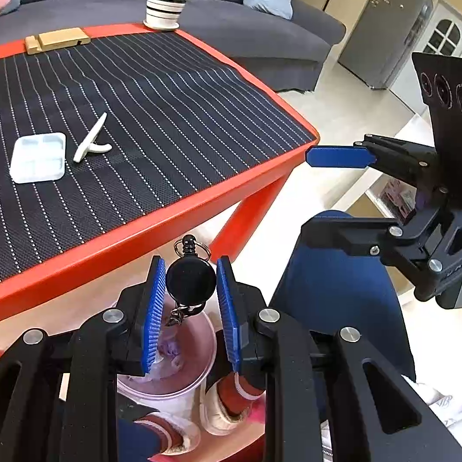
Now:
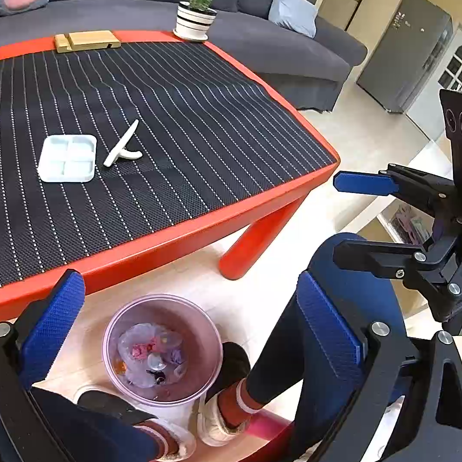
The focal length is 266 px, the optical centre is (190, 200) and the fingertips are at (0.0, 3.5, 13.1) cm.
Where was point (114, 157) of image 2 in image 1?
[83, 152]
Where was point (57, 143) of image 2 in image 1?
[28, 144]
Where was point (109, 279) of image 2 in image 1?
[85, 275]
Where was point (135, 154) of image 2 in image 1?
[104, 147]
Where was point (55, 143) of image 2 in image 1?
[25, 144]
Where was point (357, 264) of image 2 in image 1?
[326, 242]
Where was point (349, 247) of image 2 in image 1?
[317, 225]
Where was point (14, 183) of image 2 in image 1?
out of view
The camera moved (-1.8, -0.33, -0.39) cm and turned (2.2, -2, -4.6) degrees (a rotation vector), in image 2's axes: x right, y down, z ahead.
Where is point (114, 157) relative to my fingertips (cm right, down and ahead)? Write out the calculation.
Match in image 1: (83, 152)
Lens distortion: too large to triangulate
Depth ≈ 24.8 cm
Right of the camera ≈ -7.4 cm
Down from the camera ≈ -4.1 cm
From the fingertips = (right, down, depth) − fingertips = (-7.4, -4.1, 24.8) − (0.0, 3.5, 13.1) = (-7.4, -7.6, 11.7) cm
Between the fingers? no
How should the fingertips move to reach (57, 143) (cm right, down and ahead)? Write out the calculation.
Match in image 1: (28, 144)
Lens distortion: too large to triangulate
Depth ≈ 24.8 cm
Right of the camera ≈ -13.8 cm
Down from the camera ≈ -5.9 cm
From the fingertips = (right, down, depth) − fingertips = (-13.8, -5.9, 24.8) − (0.0, 3.5, 13.1) = (-13.8, -9.4, 11.7) cm
Between the fingers? no
